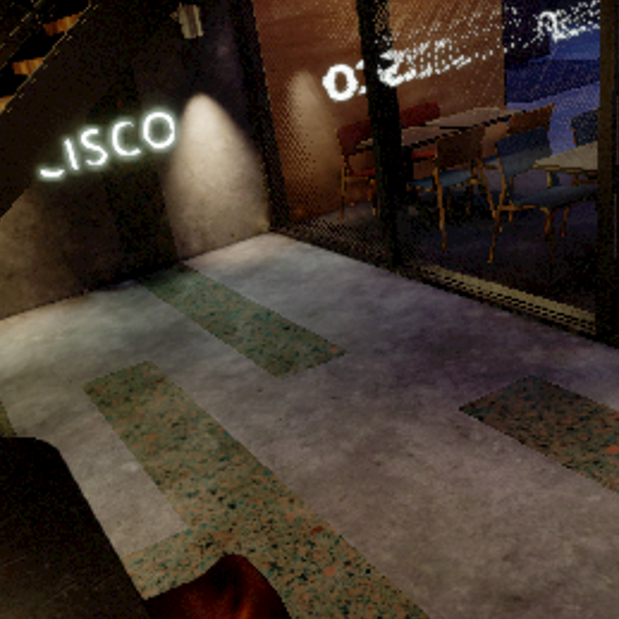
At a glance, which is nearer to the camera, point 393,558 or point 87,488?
point 393,558

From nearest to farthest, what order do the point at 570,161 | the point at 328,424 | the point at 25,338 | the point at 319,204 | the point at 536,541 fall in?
the point at 536,541
the point at 328,424
the point at 570,161
the point at 25,338
the point at 319,204

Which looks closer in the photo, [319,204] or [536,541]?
[536,541]

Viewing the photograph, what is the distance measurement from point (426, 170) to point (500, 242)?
243cm

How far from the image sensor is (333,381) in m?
4.43

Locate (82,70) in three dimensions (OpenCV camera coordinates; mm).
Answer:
(-1084, -1105, 3709)

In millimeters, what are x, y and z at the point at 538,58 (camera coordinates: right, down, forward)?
(5326, -5761, 19390)

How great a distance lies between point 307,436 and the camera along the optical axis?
3.89 metres

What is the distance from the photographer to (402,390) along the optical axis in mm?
4190

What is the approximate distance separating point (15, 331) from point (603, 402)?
15.0 feet

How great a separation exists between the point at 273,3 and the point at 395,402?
451cm

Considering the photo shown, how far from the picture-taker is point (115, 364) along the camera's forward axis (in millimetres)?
5197

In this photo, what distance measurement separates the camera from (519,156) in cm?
563

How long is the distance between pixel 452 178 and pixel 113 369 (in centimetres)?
318

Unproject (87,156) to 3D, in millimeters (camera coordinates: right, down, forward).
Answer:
(-1920, -1273, 6633)

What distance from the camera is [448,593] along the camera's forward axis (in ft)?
8.85

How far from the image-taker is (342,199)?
7454 mm

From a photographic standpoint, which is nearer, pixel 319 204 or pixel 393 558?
pixel 393 558

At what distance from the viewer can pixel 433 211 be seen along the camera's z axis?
736cm

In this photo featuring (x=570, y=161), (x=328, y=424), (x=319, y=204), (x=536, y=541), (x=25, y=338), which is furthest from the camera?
(x=319, y=204)

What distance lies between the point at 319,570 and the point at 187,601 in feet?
4.78

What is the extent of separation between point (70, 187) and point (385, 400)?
3829 millimetres

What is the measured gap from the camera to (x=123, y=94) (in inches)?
263
